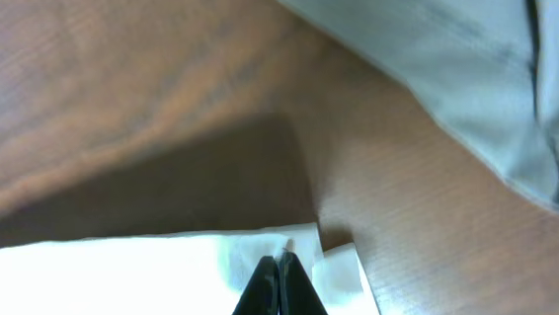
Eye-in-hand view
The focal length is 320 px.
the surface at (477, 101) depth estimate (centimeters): 15.2
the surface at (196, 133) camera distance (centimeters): 18.1
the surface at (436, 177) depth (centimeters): 16.2
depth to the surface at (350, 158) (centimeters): 16.8
